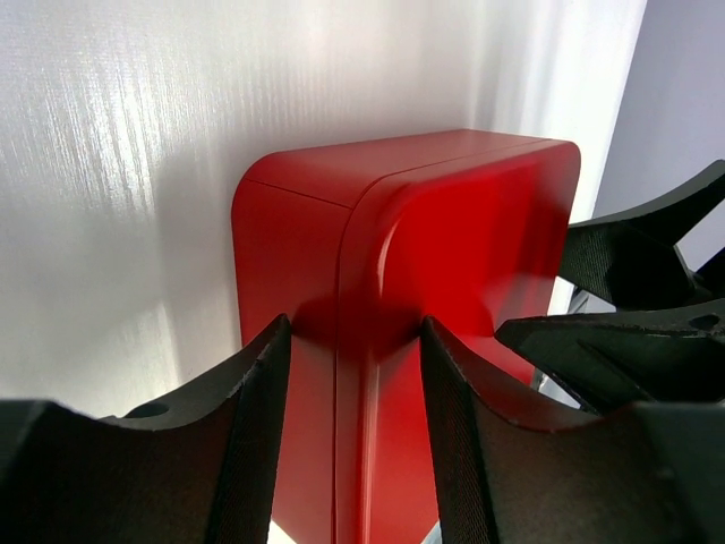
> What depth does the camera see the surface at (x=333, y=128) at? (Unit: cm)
approx. 17.8 cm
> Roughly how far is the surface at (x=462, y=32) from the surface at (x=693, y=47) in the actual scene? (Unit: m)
approx. 0.509 m
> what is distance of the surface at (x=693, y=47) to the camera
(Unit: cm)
approx. 54.9 cm
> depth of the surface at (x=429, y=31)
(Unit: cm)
approx. 20.6 cm
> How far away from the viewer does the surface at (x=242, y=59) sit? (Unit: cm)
approx. 13.9 cm
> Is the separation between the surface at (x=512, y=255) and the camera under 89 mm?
no
